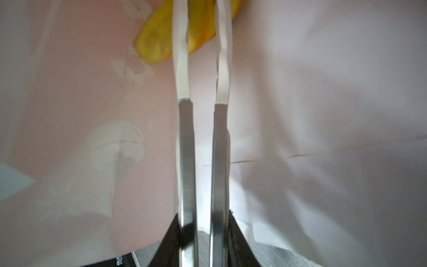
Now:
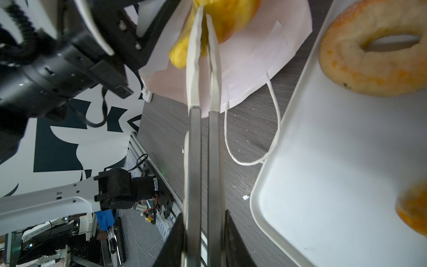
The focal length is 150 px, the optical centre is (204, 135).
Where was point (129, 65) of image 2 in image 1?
moved
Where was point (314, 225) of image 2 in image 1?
out of view
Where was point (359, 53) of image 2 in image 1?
out of view
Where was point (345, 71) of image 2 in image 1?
out of view
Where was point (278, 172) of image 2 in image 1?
out of view
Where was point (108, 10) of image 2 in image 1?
out of view
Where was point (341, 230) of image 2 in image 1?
out of view
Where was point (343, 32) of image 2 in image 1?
out of view
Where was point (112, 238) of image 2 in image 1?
out of view
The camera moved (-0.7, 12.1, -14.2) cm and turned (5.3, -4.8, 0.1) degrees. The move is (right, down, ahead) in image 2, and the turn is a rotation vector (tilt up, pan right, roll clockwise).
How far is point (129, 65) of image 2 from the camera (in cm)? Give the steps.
Same point in image 1: it moved, so can't triangulate
Estimated depth ≈ 16.0 cm
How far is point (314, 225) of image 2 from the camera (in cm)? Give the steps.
Same point in image 1: out of view, so can't triangulate
Estimated depth ≈ 17.3 cm
